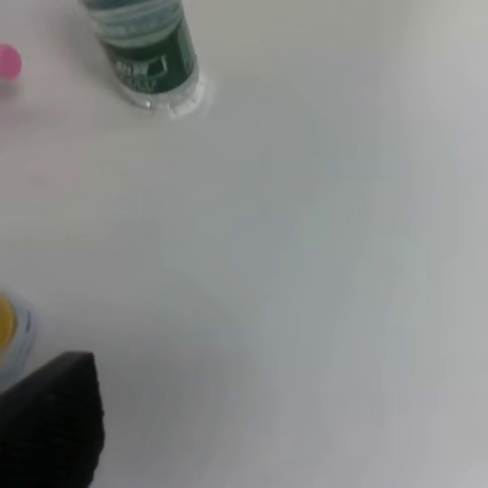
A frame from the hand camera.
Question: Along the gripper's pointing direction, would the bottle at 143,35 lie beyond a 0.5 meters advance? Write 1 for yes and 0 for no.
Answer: 0

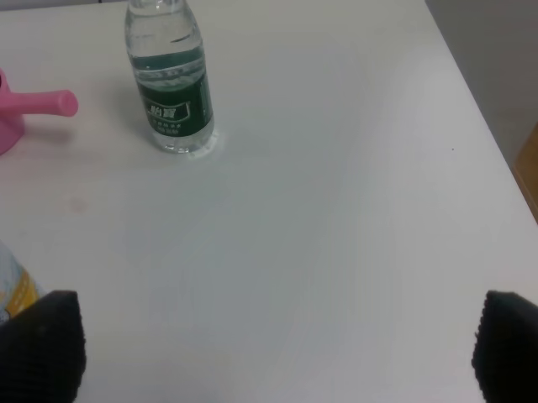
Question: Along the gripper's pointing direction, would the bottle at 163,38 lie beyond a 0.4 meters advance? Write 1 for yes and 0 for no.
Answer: 0

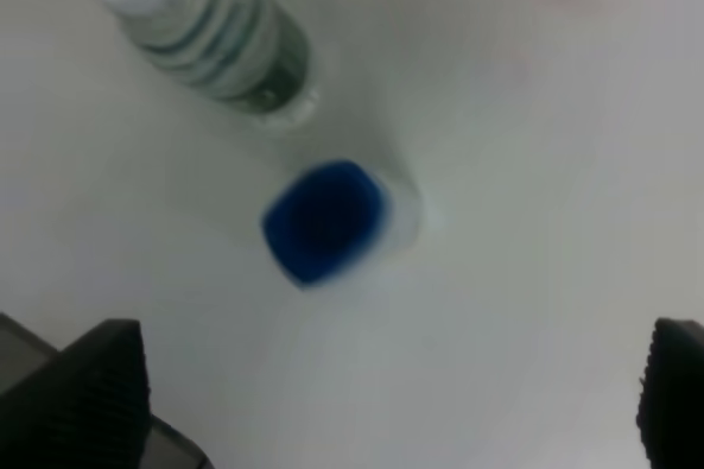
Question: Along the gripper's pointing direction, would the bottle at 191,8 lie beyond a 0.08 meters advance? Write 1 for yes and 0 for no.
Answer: 1

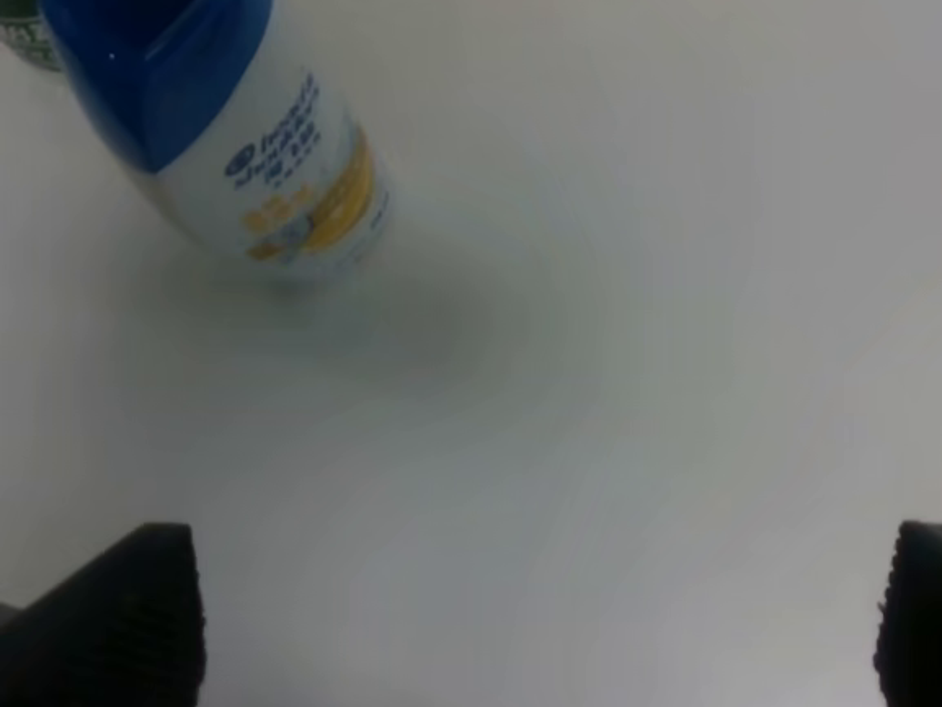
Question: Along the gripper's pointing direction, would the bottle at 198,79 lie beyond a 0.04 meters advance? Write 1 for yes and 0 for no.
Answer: 1

